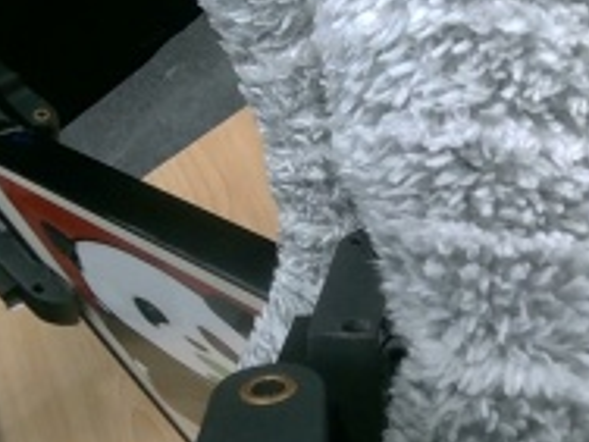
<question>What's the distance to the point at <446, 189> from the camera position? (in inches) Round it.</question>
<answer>3in.</answer>
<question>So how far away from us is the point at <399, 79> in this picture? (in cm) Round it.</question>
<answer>8cm.</answer>
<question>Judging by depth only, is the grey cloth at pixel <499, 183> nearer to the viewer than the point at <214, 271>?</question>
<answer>Yes.</answer>
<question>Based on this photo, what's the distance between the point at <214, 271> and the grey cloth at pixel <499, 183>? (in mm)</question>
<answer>105mm.</answer>
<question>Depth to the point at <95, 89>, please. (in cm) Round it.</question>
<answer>150cm.</answer>
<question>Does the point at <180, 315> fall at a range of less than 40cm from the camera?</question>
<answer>Yes.</answer>
